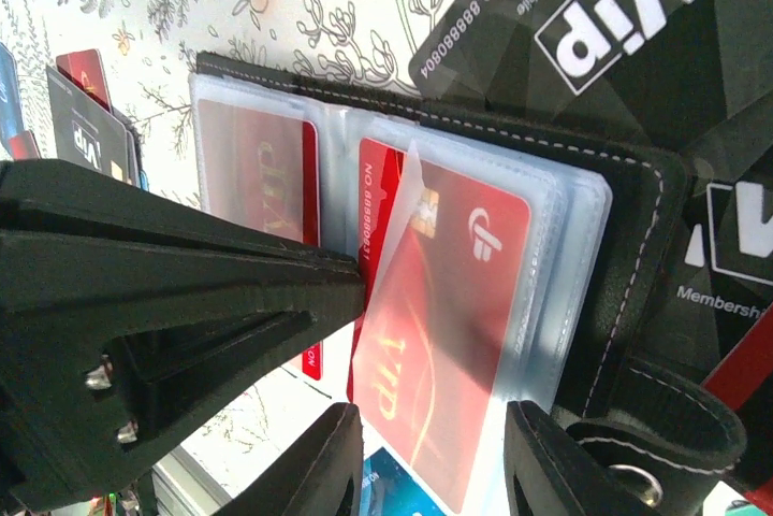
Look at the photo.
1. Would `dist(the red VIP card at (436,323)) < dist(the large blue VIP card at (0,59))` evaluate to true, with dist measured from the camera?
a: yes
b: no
a: yes
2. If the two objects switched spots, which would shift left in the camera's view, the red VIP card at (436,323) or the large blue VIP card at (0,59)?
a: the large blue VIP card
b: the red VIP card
b: the red VIP card
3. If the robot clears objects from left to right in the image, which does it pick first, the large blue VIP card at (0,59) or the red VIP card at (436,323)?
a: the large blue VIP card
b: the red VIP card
a: the large blue VIP card
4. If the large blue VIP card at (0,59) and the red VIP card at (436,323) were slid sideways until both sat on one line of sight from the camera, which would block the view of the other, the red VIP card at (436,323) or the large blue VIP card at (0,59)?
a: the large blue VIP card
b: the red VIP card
b: the red VIP card
